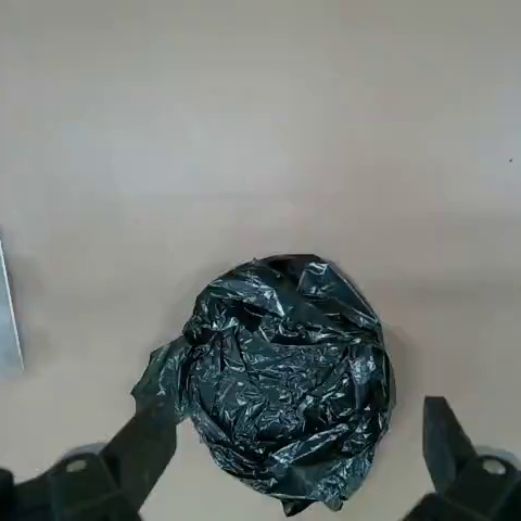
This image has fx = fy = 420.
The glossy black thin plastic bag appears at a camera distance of 63.4 cm.
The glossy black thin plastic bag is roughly 32.9 cm across.
